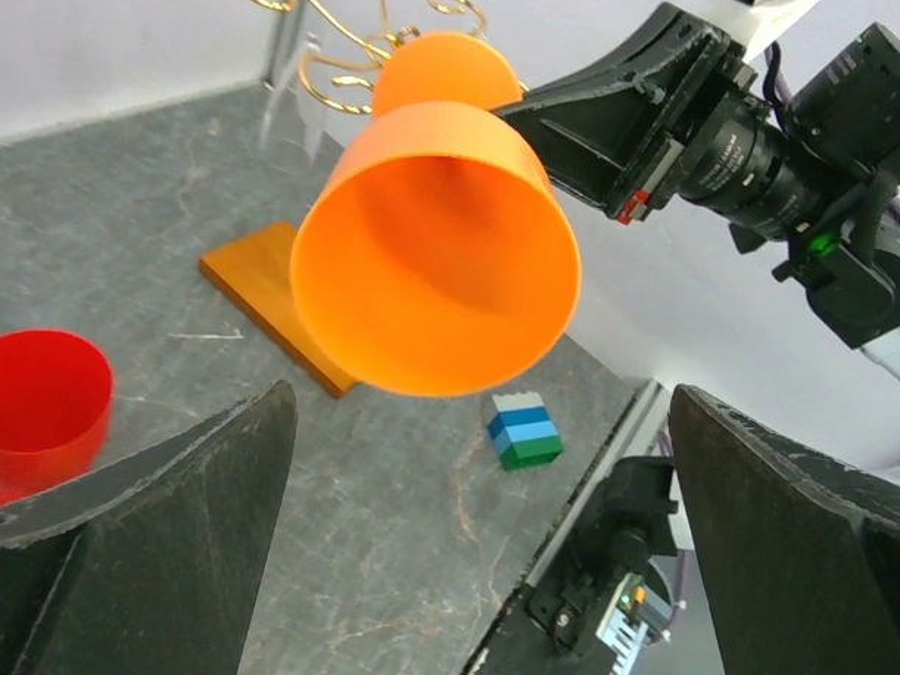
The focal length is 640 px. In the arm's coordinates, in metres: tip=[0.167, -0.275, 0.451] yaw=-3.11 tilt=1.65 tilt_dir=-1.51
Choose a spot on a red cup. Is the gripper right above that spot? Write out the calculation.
Red cup: pixel (34, 379)
Spot straight below the gripper: below the picture
Gap right in the picture ~ -0.187 m
Gap up in the picture ~ 0.174 m
Picture right, in the arm's axes = (cos(yaw), sin(yaw)) = (cos(-3.11), sin(-3.11)) = (-1.000, -0.032)
Picture up, in the arm's axes = (-sin(yaw), cos(yaw)) = (0.032, -1.000)
Move = gap right * picture right + gap up * picture up = -0.187 * (-1.000, -0.032) + 0.174 * (0.032, -1.000) = (0.193, -0.168) m
New position = tip + move = (0.167, -0.275) + (0.193, -0.168) = (0.360, -0.443) m
Distance to move = sqrt(0.193**2 + (-0.168)**2) = 0.256 m
Lined up (within 0.02 m)? 0.256 >= 0.02, so no
